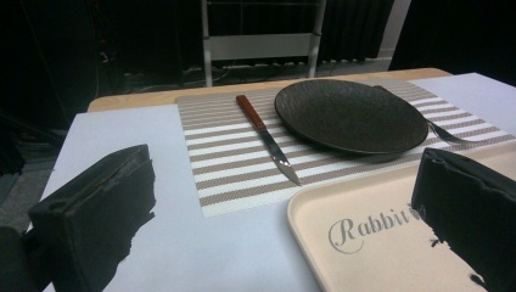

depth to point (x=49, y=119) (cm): 123.5
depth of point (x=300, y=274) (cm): 20.0
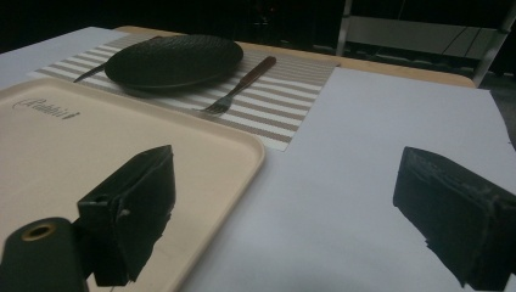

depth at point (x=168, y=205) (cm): 8.4
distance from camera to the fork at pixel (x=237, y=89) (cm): 36.5
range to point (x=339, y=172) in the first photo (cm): 29.8
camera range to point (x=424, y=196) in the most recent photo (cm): 7.9
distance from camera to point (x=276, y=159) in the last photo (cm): 26.0
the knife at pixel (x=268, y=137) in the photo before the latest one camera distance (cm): 33.9
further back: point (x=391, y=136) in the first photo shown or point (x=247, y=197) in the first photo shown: point (x=391, y=136) in the first photo shown
